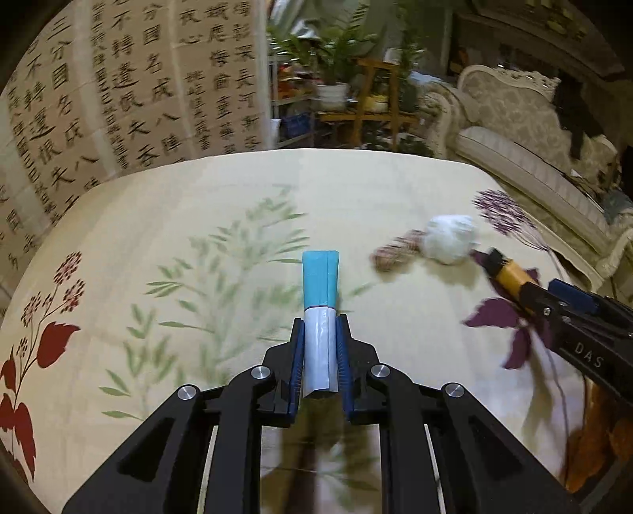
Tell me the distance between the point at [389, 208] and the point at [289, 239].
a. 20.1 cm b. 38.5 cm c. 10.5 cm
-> c. 10.5 cm
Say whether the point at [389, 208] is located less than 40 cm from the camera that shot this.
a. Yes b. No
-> a. Yes
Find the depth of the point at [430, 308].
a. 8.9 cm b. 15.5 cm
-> b. 15.5 cm
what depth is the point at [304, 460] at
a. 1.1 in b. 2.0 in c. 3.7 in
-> c. 3.7 in
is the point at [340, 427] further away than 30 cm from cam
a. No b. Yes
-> a. No
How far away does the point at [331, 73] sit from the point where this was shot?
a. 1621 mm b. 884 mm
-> b. 884 mm
